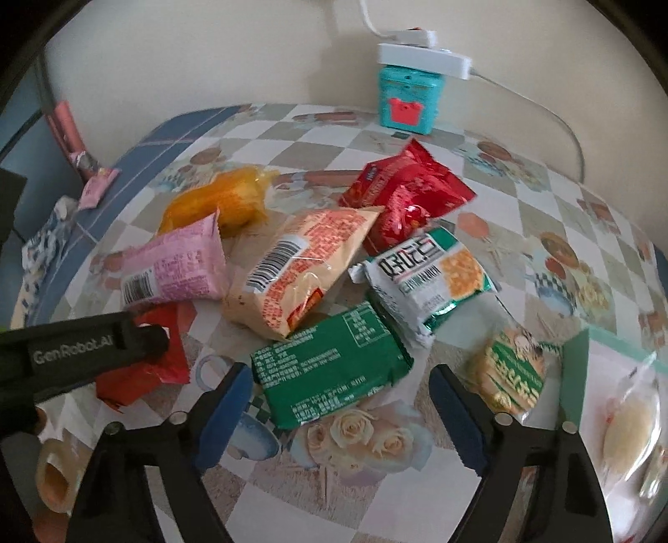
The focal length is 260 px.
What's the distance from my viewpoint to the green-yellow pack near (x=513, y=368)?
11.2 cm
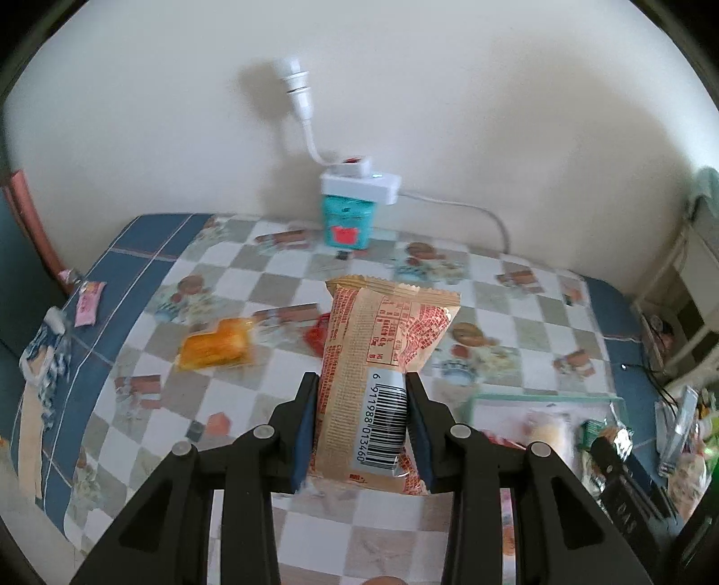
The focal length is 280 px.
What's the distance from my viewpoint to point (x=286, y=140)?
38.2 cm
